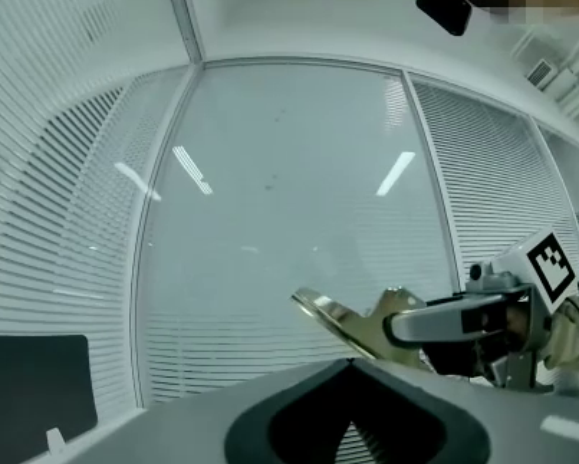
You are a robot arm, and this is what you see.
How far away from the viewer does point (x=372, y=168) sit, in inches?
31.0 inches from the camera.
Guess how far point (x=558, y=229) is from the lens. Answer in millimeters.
About 595 millimeters.
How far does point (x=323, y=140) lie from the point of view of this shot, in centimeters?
Around 85.8 centimeters.
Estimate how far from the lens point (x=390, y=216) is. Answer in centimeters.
71.0 centimeters from the camera.
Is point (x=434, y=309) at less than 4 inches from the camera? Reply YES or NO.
NO
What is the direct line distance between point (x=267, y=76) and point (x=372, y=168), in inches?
30.0 inches or so.
